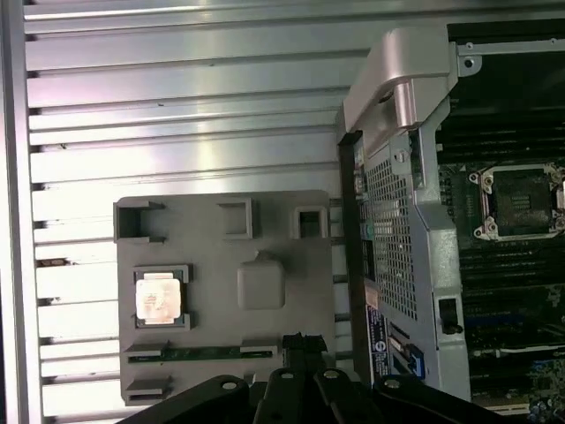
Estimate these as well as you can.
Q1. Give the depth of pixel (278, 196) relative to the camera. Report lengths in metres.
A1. 0.359

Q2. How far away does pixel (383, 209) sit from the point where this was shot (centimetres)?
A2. 27.3

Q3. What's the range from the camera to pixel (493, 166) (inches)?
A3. 13.8

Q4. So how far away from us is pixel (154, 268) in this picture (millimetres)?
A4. 341

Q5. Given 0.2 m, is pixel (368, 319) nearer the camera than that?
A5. no

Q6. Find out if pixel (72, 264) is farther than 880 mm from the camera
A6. no

